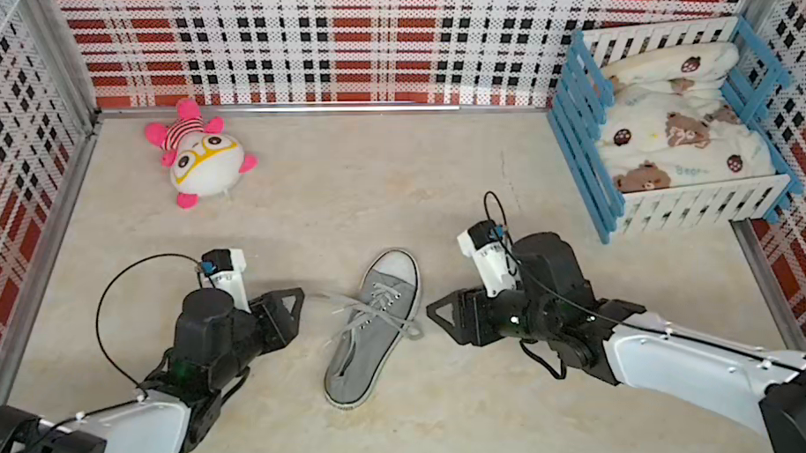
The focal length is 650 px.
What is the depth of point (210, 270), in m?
0.810
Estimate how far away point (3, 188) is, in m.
1.009
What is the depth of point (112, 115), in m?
1.274
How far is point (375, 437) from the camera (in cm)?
85.9
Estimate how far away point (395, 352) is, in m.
0.917
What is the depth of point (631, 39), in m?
1.079
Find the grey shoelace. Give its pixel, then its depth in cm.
(381, 300), 92.9 cm
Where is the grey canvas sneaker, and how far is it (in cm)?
(391, 290), 94.4 cm
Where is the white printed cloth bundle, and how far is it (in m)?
(667, 121), 1.064 m
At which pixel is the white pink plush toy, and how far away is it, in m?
(201, 158), 1.060 m
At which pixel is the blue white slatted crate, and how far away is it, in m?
(645, 213), 1.021 m
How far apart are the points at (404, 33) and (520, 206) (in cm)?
37.5
